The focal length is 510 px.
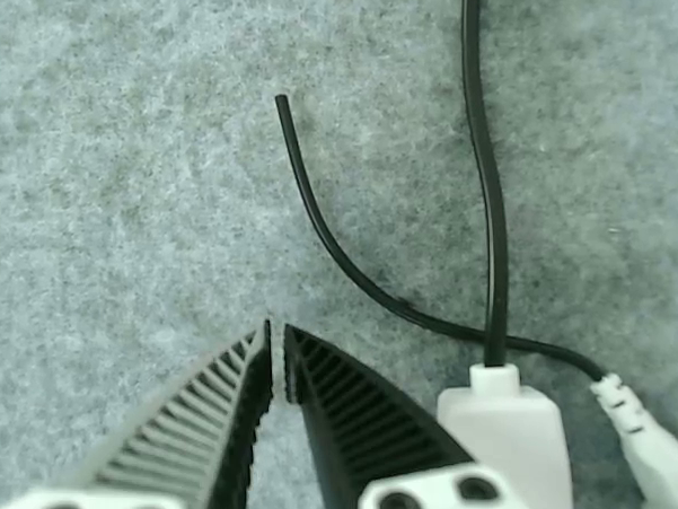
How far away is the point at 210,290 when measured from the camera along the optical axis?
141 mm

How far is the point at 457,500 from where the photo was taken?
0.234 ft

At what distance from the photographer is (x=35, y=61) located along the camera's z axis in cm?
14.6

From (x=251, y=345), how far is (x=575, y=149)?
9.7cm

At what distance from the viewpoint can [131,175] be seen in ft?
0.47

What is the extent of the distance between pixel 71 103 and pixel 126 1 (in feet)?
0.11

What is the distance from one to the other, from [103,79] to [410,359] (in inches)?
4.59

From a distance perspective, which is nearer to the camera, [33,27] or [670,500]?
[670,500]

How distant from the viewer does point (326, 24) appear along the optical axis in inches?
5.60

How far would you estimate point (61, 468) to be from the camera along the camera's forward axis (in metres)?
0.14

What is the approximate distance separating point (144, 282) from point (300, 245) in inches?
1.77

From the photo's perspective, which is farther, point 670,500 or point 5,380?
point 5,380

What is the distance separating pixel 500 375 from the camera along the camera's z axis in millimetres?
122

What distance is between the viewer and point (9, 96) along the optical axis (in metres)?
0.15

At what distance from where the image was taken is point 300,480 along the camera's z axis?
0.447ft

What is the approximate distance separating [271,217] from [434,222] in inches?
1.75

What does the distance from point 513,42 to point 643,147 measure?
0.142ft

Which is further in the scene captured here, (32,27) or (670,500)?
(32,27)

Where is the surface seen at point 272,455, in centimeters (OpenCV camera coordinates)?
(-1.8, 5.4, 13.7)

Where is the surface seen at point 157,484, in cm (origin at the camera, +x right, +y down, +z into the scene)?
(-2.6, 3.3, 7.4)

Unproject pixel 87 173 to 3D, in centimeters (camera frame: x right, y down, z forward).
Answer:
(-7.2, -2.3, 14.4)
